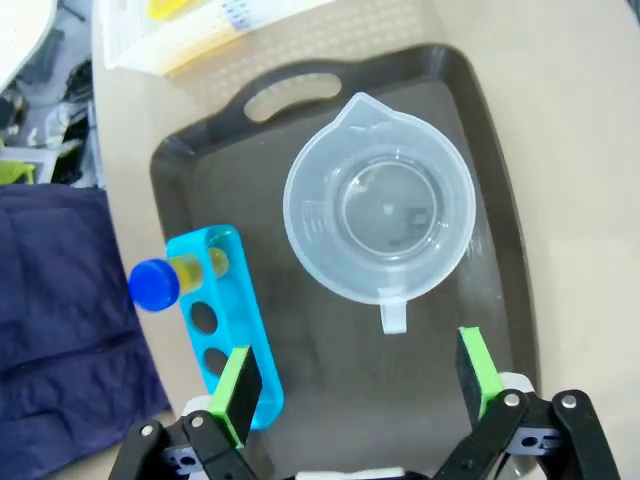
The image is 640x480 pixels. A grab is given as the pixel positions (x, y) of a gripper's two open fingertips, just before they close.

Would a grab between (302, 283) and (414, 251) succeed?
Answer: No

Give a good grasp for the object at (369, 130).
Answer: [[307, 278], [356, 221]]

